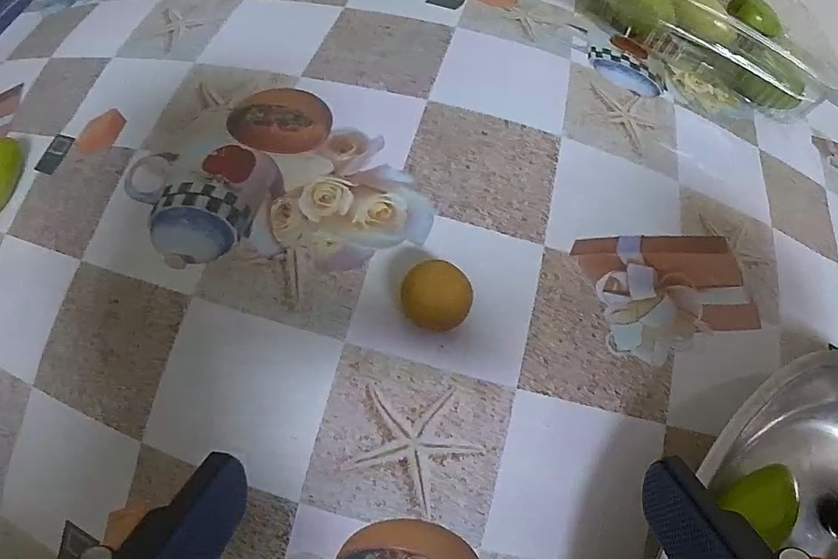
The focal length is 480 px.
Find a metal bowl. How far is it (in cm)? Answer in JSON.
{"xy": [828, 415], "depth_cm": 17.9}
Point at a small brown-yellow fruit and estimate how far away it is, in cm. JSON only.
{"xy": [438, 292], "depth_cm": 16.5}
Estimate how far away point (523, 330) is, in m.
0.184
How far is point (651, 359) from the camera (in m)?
0.186
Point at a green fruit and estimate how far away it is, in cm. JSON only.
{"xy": [763, 497], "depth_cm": 14.3}
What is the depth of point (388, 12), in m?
0.235
